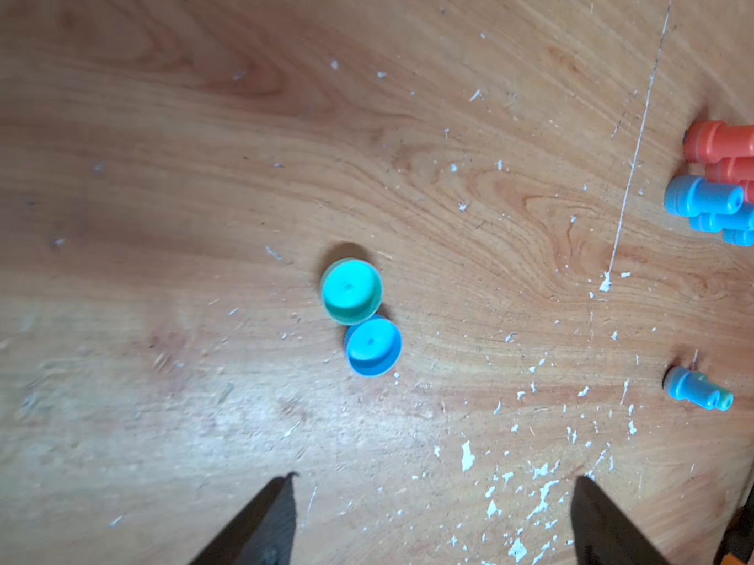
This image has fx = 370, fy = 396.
Operator: How much space is there between your fingertips and the teal cap at column 351, row 289? A rough figure will do. Spell it out.
Robot: nine centimetres
